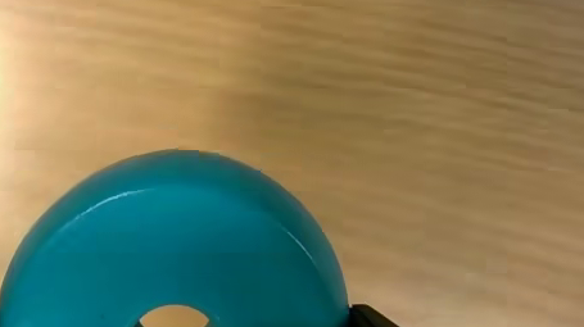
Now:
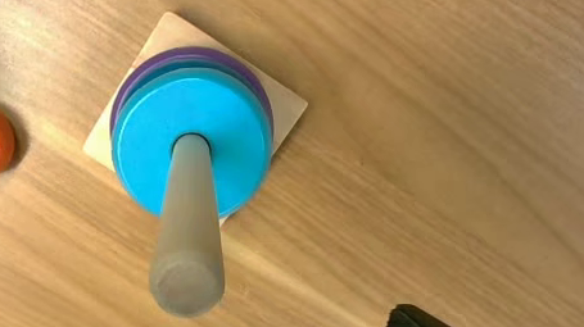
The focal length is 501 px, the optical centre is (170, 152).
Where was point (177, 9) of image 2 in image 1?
out of view
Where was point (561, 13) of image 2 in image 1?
out of view
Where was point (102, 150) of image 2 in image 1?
out of view
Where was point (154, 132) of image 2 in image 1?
out of view
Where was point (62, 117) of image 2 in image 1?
out of view
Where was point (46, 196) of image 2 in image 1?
out of view
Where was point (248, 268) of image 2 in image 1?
out of view
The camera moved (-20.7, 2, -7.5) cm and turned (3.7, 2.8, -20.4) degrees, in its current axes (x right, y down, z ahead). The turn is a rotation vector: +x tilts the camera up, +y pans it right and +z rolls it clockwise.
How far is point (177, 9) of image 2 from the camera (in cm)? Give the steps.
Same point in image 1: out of view, so can't triangulate
Depth ≈ 25.8 cm
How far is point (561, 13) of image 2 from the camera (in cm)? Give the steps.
Same point in image 1: out of view, so can't triangulate
Depth ≈ 24.8 cm
